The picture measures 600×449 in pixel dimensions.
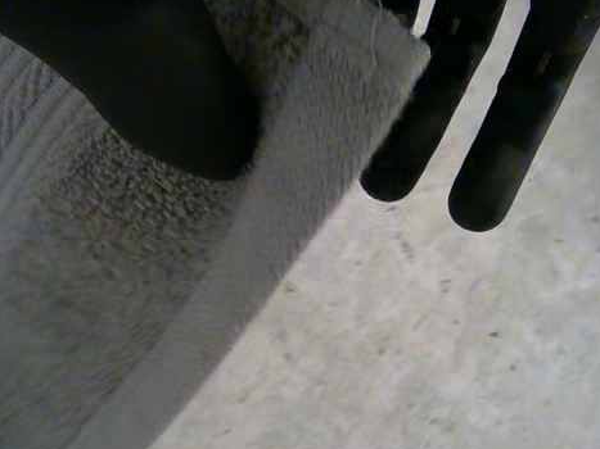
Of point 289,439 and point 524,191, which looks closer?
point 289,439

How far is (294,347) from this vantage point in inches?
23.19

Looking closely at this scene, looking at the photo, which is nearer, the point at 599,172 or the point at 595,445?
the point at 595,445

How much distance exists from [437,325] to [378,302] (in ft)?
0.301

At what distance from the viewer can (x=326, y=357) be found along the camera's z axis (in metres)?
0.599

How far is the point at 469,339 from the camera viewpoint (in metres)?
0.673

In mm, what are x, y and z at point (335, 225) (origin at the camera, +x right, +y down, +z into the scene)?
(47, 1, 649)

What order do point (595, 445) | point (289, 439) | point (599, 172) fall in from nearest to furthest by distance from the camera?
point (289, 439) < point (595, 445) < point (599, 172)

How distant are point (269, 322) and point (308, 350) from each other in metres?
0.058

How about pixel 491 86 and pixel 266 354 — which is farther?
pixel 491 86

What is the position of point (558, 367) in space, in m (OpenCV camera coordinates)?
(0.372, 0.207, 0.713)

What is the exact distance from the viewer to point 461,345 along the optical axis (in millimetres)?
667

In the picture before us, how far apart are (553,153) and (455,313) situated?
353 mm

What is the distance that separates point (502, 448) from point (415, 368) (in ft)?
0.532

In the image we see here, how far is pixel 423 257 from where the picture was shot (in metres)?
0.681

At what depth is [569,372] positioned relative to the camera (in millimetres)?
717

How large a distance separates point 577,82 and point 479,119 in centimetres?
26.6

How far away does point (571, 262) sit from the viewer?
77.5 cm

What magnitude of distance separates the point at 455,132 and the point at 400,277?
255mm

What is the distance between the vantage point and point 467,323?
26.74 inches

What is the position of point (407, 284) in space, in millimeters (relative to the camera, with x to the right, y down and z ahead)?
(142, 78, 662)

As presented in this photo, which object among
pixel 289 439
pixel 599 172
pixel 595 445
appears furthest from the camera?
pixel 599 172

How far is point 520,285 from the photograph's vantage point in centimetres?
72.8
